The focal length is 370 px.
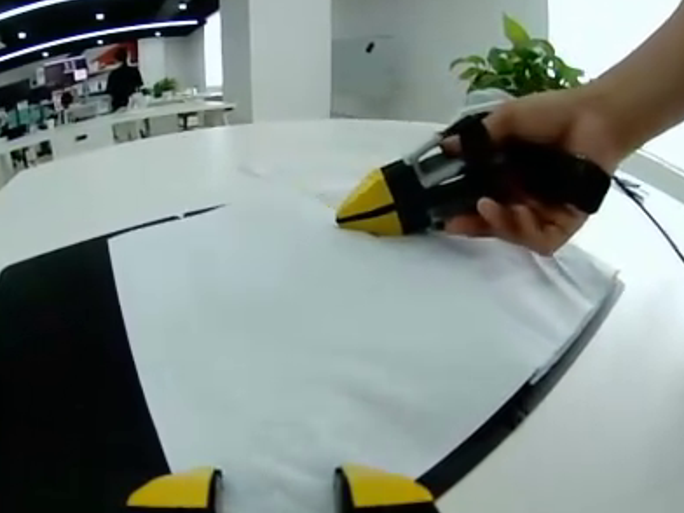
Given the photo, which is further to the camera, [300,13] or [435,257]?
[300,13]

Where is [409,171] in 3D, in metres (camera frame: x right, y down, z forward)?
(0.047, -0.058, 0.246)

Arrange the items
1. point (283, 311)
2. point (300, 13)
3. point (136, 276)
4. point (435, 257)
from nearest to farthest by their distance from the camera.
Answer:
point (283, 311) < point (136, 276) < point (435, 257) < point (300, 13)

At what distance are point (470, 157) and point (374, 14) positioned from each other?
139.83 inches

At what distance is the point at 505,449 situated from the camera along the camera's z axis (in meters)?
0.131

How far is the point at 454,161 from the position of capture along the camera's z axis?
23.7cm

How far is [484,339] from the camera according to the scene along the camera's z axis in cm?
18.2

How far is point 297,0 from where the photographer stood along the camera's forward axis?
243.1cm

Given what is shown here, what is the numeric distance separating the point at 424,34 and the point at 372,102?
876 mm

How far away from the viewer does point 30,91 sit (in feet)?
11.082

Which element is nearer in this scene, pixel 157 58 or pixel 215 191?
pixel 215 191

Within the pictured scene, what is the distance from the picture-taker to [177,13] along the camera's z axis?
517.6 cm

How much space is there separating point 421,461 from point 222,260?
0.611 ft

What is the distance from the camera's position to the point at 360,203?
0.866 feet

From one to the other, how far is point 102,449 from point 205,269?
14.5cm

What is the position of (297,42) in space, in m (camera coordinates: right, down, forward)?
(-0.279, -1.744, 2.608)

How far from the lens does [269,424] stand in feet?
0.431

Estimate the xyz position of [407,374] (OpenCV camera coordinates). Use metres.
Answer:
(0.031, 0.053, 0.160)

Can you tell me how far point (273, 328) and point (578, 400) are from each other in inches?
6.79

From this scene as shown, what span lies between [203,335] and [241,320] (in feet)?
0.075

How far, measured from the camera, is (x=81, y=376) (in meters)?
0.141

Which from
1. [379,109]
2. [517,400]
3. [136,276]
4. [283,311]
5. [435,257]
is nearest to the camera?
[517,400]

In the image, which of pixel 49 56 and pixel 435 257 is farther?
pixel 49 56
